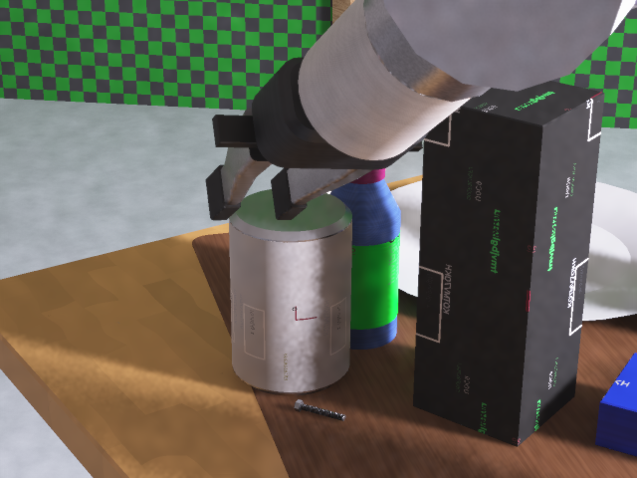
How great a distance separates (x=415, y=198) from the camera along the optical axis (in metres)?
1.080

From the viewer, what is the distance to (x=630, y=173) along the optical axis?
3.263 meters

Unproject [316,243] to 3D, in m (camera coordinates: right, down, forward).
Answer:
(-0.001, 0.003, 0.787)

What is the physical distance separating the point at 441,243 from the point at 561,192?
74 millimetres

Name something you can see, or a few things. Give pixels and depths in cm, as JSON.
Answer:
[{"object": "can", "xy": [291, 295], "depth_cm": 79.8}, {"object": "bolt", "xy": [318, 410], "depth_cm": 80.8}]

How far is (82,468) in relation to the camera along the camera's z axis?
213.0 centimetres

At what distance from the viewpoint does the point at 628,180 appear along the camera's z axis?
322.3 centimetres

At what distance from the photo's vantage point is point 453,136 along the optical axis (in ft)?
2.413

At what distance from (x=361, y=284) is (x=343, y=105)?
0.319m

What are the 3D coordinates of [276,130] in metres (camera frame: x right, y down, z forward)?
(-0.018, -0.047, 0.592)

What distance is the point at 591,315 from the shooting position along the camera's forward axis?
0.900 metres

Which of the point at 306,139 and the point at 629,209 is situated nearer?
the point at 306,139

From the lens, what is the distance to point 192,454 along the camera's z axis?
0.774 metres

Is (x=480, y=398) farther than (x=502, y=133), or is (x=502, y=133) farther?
(x=480, y=398)

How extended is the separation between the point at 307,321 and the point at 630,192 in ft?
1.281

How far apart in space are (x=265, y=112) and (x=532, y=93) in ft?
0.671

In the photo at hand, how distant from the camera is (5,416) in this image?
89.16 inches

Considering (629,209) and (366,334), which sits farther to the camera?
(629,209)
